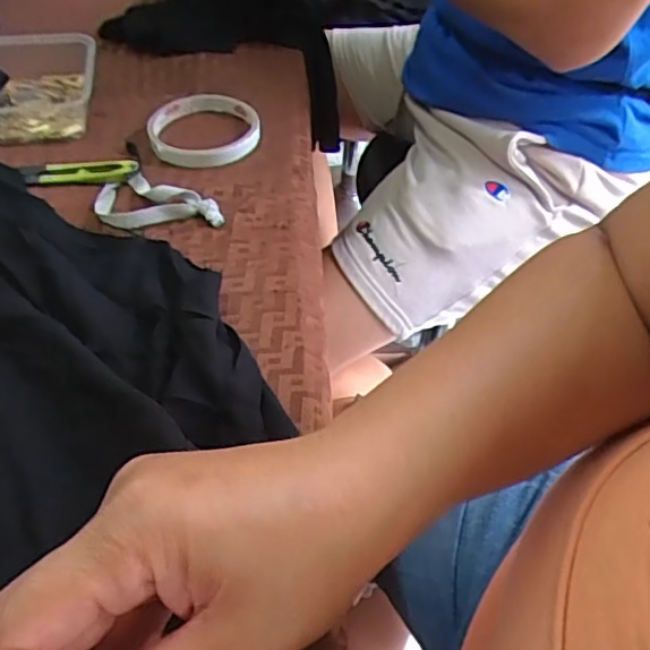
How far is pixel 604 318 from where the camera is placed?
0.262 m

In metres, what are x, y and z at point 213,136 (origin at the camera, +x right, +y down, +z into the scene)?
(-0.092, -0.156, 0.525)

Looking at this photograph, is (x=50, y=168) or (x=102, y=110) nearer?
(x=50, y=168)

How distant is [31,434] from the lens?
0.311m

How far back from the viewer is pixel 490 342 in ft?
0.830

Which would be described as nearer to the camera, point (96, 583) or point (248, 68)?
point (96, 583)

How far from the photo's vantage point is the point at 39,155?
475 millimetres

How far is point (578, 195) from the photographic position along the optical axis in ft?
2.127

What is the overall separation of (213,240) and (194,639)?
0.285 m

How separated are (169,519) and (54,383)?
194 mm

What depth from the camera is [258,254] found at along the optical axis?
1.330ft

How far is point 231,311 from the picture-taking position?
0.375 m

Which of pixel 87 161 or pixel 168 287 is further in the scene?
pixel 87 161

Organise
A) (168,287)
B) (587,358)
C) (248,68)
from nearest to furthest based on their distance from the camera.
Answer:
(587,358)
(168,287)
(248,68)

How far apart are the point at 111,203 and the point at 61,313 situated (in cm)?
10.7

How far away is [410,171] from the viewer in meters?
0.689

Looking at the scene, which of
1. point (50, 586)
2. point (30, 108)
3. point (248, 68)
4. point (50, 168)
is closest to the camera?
point (50, 586)

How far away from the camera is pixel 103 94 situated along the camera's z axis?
1.807 ft

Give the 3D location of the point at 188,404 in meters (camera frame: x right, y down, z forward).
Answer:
(-0.066, 0.039, 0.306)

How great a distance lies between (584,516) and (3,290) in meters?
0.326

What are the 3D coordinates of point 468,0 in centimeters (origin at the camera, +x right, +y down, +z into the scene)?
(12.8, -28.9, 56.5)

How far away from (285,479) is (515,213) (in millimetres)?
532

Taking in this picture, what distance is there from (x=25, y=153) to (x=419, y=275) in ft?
1.208
